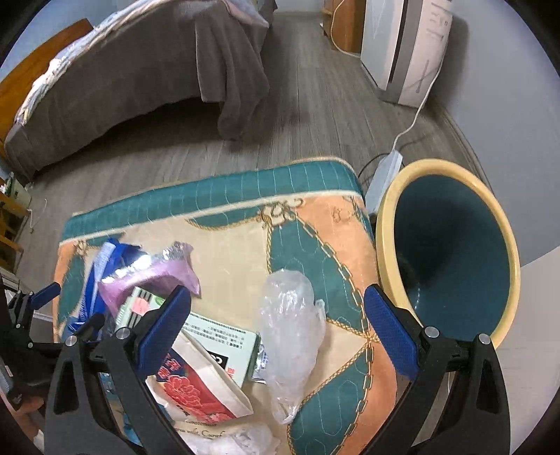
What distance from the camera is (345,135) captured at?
609mm

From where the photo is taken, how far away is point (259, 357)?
173 millimetres

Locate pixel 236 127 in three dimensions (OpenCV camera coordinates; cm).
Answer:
(-12.8, -32.1, 61.8)

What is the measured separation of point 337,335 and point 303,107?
73.9 cm

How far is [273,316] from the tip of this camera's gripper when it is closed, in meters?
0.038

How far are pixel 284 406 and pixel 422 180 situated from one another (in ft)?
0.992

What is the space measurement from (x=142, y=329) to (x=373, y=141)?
0.715m

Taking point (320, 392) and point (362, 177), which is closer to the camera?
point (320, 392)

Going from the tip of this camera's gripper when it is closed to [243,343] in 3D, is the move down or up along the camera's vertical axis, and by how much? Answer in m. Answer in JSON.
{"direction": "down", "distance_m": 0.066}

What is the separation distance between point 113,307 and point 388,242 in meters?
0.279

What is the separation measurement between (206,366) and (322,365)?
0.338 feet

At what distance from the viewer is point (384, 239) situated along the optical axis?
180mm

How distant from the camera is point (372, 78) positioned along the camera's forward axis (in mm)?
719

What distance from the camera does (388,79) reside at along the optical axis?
1.977 feet

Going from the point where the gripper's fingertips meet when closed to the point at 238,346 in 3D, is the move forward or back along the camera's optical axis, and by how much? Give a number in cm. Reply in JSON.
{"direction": "forward", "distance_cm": 4.0}

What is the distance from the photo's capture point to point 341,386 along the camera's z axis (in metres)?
0.155

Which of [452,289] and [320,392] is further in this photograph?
[452,289]

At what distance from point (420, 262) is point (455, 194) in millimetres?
186

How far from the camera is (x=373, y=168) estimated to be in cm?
54.9

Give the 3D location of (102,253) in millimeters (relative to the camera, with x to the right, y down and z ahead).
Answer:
(-204, 28, 189)

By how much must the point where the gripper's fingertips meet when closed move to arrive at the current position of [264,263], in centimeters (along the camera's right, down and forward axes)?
(-1.5, -0.2, 8.8)

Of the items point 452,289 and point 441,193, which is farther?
point 452,289

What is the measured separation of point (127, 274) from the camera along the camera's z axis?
7.09 inches

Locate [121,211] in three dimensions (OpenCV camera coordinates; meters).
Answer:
(-0.226, -0.026, 0.254)

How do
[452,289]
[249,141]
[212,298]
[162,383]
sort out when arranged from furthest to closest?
[249,141] → [452,289] → [212,298] → [162,383]

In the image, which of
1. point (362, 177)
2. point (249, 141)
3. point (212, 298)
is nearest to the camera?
point (212, 298)

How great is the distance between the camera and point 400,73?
1.828 ft
